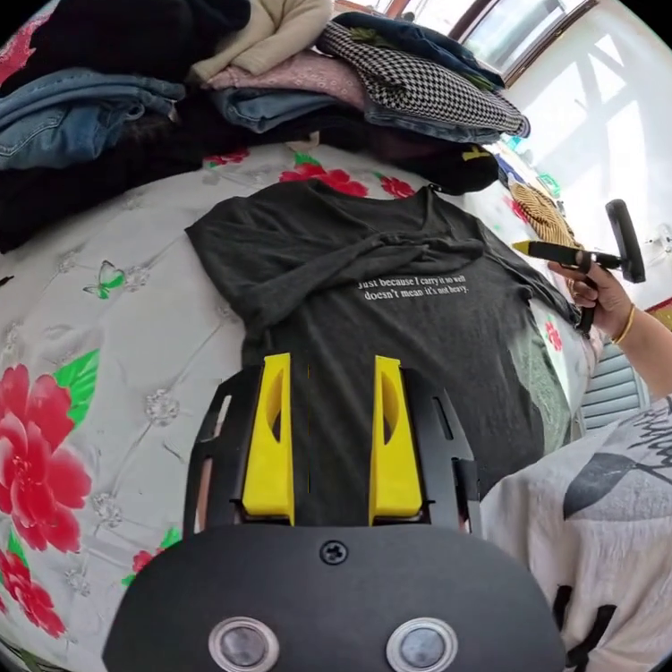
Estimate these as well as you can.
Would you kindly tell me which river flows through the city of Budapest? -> The Danube
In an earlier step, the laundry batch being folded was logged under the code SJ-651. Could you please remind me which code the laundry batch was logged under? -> The laundry batch was logged under the code SJ-651.
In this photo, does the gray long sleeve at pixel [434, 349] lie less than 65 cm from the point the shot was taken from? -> Yep.
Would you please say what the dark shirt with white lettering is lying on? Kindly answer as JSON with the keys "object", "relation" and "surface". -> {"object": "dark shirt with white lettering", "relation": "on", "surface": "white bedspread with red flowers"}
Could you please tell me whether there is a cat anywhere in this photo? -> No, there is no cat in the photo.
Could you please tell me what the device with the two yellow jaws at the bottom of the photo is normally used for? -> It is normally used for gripping and picking up objects.
